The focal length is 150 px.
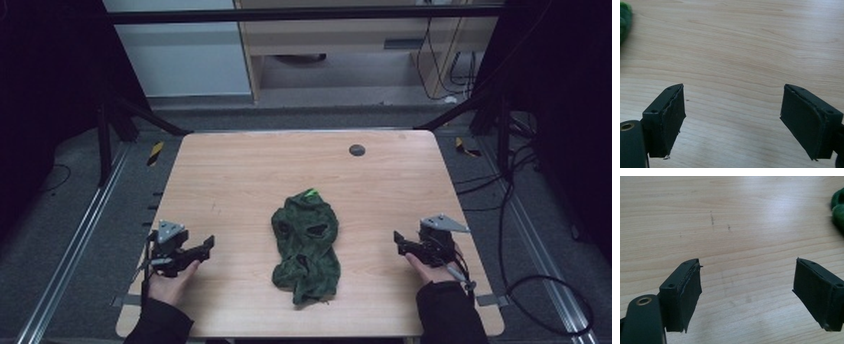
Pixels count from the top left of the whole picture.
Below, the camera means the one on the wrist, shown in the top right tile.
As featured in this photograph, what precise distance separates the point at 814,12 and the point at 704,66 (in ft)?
0.647

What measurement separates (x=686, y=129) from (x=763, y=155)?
70 mm

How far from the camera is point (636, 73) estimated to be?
6.79 inches

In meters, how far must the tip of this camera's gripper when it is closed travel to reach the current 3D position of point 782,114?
0.037

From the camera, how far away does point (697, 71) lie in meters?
0.175

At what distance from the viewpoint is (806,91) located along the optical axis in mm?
88

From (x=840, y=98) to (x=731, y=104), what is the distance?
106mm

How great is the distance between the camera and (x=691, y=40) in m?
0.208

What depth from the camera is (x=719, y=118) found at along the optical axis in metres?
0.142

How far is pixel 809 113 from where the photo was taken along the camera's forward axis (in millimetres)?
76

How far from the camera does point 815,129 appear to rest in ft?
0.236

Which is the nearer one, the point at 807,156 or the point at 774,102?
the point at 807,156

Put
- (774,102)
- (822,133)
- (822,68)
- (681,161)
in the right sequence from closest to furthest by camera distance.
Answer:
1. (822,133)
2. (681,161)
3. (774,102)
4. (822,68)

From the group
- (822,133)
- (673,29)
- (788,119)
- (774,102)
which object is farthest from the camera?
(673,29)

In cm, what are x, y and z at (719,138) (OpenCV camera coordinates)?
(-1.1, 4.7, 13.2)

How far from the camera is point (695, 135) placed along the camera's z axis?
13.3 cm

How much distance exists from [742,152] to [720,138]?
22mm

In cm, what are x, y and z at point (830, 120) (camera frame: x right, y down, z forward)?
(4.1, 1.6, 6.7)

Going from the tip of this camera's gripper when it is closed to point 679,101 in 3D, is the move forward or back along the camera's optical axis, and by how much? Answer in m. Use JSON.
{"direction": "back", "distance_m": 0.026}

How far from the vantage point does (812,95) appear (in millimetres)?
84

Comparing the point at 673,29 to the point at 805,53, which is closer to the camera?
the point at 805,53

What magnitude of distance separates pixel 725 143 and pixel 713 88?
0.191 ft

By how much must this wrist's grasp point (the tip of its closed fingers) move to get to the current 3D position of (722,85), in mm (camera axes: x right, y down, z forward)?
(-10, -5, 52)

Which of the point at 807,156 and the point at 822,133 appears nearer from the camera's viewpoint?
the point at 822,133

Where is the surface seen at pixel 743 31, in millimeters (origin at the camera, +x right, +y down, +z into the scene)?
(16, -74, 219)

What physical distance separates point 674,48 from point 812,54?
0.174 meters

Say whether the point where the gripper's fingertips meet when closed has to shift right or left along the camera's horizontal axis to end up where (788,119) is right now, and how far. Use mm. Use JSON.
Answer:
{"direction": "right", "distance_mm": 34}
